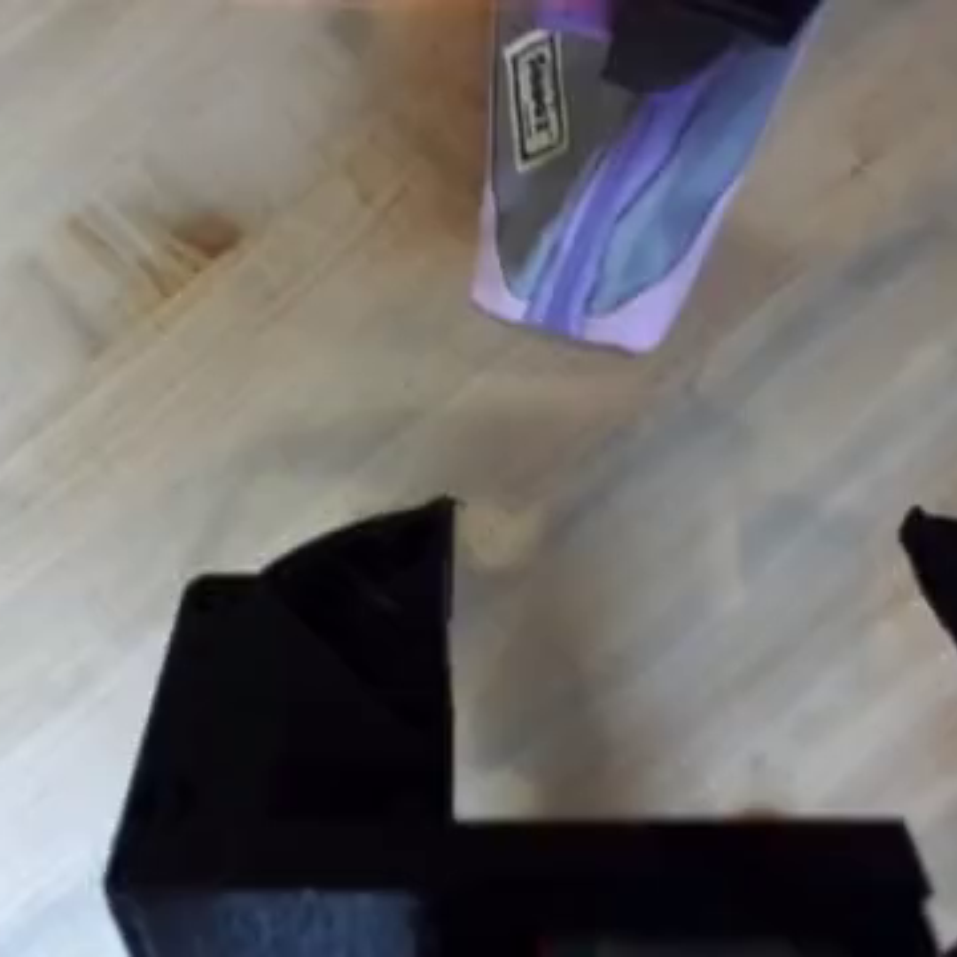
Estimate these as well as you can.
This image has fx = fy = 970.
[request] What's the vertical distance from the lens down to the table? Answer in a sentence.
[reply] The lens's height over the table is 35.9cm.
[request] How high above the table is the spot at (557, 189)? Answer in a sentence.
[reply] Measured up from the table, the spot at (557, 189) is at 6.4cm.
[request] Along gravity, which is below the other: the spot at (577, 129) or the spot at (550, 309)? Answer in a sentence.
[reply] The one that's lower is the spot at (550, 309).
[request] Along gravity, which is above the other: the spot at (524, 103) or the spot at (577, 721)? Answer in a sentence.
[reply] Of the spot at (524, 103) and the spot at (577, 721), the spot at (524, 103) is higher.
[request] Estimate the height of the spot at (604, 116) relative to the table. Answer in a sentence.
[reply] Relative to the table, the height of the spot at (604, 116) is 7.6cm.
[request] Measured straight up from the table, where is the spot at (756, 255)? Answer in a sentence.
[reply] Measured up from the table, the spot at (756, 255) is at 0.0cm.
